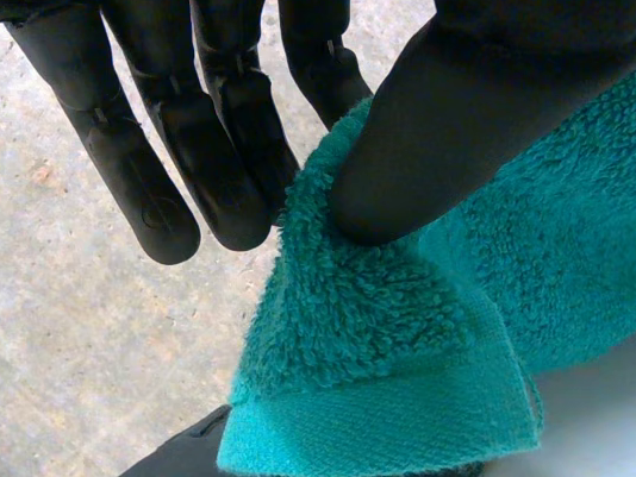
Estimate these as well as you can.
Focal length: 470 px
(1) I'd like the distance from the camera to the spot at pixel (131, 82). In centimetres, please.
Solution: 59.4cm
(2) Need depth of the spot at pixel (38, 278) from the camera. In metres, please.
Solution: 0.560m
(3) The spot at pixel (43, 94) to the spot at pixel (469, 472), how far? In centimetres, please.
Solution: 61.3cm
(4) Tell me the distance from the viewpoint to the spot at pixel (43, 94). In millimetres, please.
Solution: 569mm
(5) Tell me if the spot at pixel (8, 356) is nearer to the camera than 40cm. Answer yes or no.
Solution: no
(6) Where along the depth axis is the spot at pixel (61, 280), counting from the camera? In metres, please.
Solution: 0.567m
